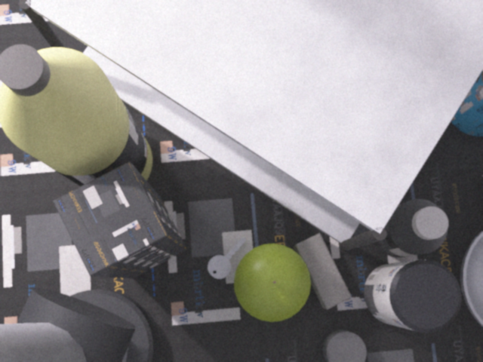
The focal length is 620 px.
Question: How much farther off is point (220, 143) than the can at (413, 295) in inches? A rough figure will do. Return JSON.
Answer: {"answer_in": 5}

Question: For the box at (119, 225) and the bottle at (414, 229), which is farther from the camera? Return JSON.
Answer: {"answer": "bottle"}

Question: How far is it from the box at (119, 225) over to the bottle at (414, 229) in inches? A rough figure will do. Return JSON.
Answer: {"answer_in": 11}

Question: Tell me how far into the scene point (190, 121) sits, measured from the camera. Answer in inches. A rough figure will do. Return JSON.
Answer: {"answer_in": 28}

